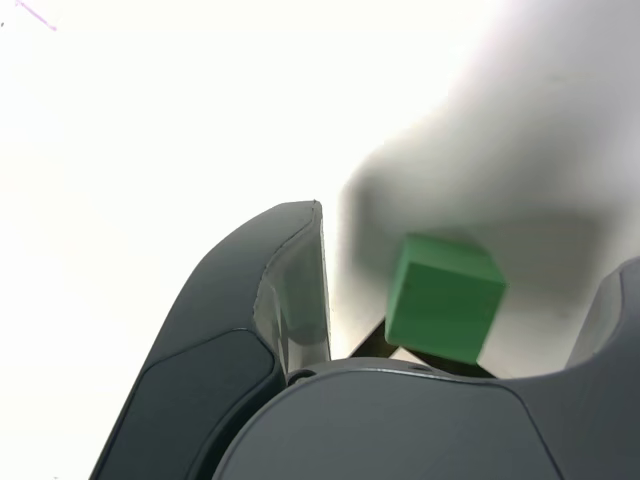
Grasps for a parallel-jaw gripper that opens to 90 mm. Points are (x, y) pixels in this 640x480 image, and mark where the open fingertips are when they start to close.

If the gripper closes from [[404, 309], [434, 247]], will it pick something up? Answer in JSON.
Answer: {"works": false, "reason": "too_narrow"}

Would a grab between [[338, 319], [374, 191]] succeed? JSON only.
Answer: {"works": false, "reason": "misses"}

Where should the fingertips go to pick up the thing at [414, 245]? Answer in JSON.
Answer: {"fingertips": [[402, 353], [480, 200]]}

